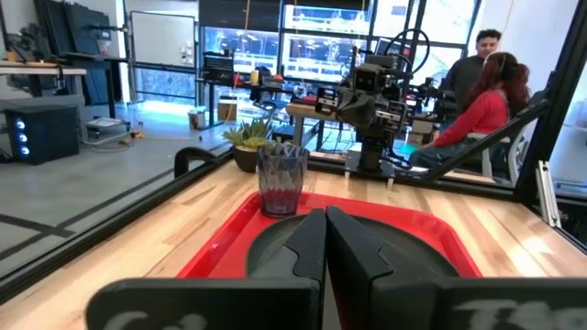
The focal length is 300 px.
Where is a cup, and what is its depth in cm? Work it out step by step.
Location: (282, 159)
Endpoints: (259, 180), (303, 180)
Size in the image = 303 − 259 = 44 px
Actual size ≈ 7.1 cm
Distance from the camera = focal length × actual size / size in the image = 300 × 7.1 / 44 = 48.4 cm
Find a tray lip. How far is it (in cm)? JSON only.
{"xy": [206, 247], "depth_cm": 37.2}
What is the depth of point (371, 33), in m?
3.69
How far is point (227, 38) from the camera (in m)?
3.95
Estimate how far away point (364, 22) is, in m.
3.69
